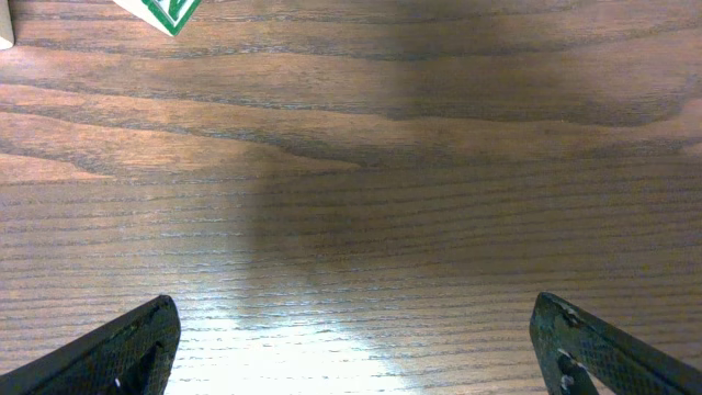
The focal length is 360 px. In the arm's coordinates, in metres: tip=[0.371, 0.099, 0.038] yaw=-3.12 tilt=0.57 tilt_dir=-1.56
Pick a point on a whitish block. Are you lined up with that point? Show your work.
Whitish block: pixel (169, 15)
Where the gripper would land: (346, 299)
Gap right in the image ≈ -0.075 m
Gap up in the image ≈ 0.116 m
Image right, in the arm's axes = (cos(yaw), sin(yaw)) = (cos(-3.12), sin(-3.12)) = (-1.000, -0.022)
Image up, in the arm's axes = (-sin(yaw), cos(yaw)) = (0.022, -1.000)
Move = gap right × image right + gap up × image up = -0.075 × (-1.000, -0.022) + 0.116 × (0.022, -1.000) = (0.078, -0.114) m
New position = tip + move = (0.371, 0.099) + (0.078, -0.114) = (0.449, -0.015) m
Length of the move = √(0.078² + (-0.114)²) = 0.138 m
Lined up (within 0.02 m)? 0.138 ≥ 0.02, so no
